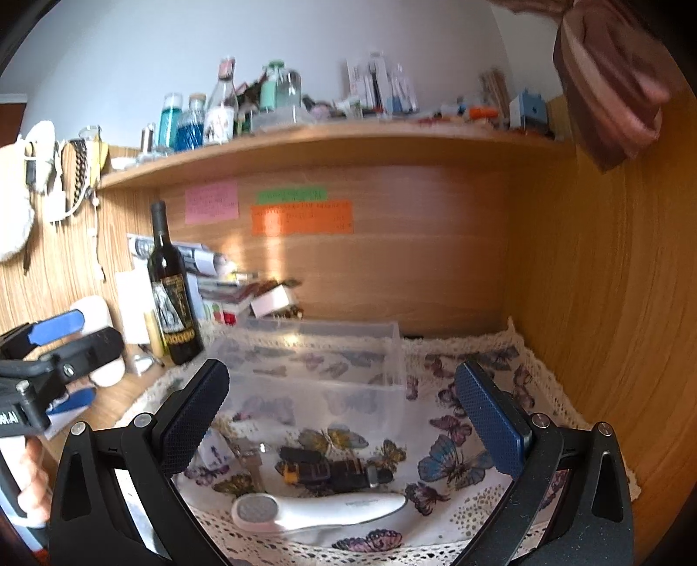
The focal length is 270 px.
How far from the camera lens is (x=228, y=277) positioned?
0.486 m

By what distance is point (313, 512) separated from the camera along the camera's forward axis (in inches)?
6.26

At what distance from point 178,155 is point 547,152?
486 millimetres

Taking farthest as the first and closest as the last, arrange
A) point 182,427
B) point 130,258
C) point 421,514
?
point 130,258, point 421,514, point 182,427

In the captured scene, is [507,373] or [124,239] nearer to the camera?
[507,373]

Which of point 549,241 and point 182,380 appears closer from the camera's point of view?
point 549,241

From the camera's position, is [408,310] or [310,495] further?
[408,310]

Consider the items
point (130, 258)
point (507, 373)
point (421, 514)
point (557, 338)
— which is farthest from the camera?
point (130, 258)

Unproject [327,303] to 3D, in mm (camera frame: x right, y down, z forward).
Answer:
(-28, 30, 546)

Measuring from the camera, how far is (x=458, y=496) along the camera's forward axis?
179 mm

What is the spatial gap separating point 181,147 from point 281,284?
302 mm

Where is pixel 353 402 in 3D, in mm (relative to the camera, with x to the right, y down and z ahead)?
(13, 122, 270)

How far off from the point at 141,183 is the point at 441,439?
2.046ft

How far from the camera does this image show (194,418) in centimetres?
7.3

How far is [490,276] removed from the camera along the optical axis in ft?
1.577

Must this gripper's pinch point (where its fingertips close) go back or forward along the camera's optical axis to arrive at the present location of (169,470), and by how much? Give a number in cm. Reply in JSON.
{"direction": "back", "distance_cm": 7.7}

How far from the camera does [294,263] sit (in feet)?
1.746

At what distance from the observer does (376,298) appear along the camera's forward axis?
0.530 metres

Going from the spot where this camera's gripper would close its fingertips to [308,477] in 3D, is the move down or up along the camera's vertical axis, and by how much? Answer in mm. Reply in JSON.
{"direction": "down", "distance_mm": 145}

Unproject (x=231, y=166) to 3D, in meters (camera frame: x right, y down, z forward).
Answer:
(-0.178, -0.198, 0.378)

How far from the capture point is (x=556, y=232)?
28.6 cm

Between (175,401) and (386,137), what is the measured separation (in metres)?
0.301

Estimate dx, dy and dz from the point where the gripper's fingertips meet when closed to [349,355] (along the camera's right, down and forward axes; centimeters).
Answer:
(1.2, 7.8, 32.6)

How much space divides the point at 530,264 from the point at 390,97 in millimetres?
377

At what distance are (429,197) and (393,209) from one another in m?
0.072

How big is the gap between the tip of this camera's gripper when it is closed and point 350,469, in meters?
0.170

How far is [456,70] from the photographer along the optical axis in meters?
0.375
